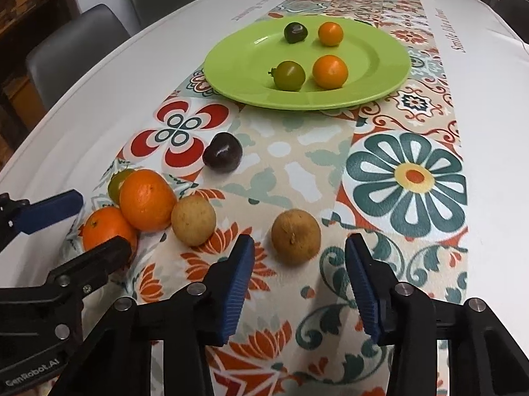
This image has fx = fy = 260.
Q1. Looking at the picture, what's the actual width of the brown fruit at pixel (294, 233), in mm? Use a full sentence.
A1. Side to side, the width of the brown fruit at pixel (294, 233) is about 25 mm.

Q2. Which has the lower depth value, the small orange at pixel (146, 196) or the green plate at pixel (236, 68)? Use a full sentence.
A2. Between the small orange at pixel (146, 196) and the green plate at pixel (236, 68), the one more in the foreground is the small orange.

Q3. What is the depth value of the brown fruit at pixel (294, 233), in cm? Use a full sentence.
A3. Seen from the camera, the brown fruit at pixel (294, 233) lies at a depth of 12.2 cm.

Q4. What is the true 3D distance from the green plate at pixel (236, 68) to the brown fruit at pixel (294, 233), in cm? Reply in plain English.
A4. Straight-line distance, the green plate at pixel (236, 68) to the brown fruit at pixel (294, 233): 20.0 cm.

